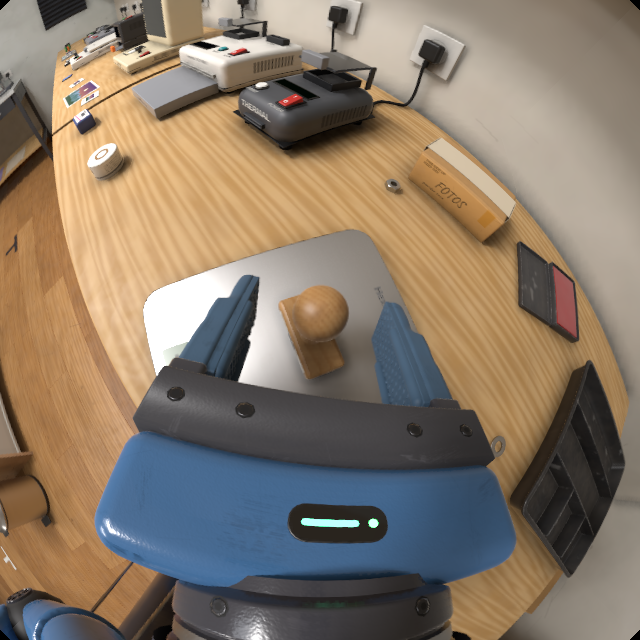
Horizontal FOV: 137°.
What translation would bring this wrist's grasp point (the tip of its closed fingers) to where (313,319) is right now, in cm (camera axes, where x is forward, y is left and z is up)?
(-1.7, 0.3, -0.6)

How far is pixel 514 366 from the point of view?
0.826ft

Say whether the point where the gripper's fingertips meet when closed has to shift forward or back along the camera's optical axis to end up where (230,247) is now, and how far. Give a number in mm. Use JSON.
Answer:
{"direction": "forward", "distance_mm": 87}

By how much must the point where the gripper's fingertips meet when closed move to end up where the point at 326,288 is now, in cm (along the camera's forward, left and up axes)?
(-1.0, -0.4, 1.1)

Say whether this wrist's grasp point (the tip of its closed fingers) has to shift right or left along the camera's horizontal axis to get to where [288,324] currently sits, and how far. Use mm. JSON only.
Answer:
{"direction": "left", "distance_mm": 22}

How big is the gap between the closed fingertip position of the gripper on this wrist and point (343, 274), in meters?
0.085

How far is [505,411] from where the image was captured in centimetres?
23.5

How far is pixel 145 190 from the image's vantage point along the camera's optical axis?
0.811 ft

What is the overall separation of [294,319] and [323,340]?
2.0 cm

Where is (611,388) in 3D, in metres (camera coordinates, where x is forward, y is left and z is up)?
(0.280, -0.556, -0.131)

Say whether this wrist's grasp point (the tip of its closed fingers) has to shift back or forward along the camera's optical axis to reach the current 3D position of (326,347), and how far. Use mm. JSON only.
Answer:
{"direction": "forward", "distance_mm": 38}

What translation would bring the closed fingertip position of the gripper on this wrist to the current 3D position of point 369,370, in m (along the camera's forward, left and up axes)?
(0.055, -0.040, -0.046)

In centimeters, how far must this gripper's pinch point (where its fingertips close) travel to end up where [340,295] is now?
1.6

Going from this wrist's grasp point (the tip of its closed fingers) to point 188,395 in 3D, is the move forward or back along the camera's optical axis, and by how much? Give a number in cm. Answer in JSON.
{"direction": "back", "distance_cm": 9.6}

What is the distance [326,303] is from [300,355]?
6.4 cm

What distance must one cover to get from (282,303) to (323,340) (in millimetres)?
62

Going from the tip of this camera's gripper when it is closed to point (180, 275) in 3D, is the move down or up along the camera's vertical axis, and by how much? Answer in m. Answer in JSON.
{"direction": "up", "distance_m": 0.036}

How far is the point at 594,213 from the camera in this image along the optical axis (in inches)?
9.59

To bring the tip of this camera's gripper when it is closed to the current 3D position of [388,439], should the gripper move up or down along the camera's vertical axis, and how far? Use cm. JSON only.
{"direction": "down", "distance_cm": 3.5}

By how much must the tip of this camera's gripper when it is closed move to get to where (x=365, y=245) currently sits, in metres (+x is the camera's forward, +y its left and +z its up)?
(0.088, -0.043, 0.064)
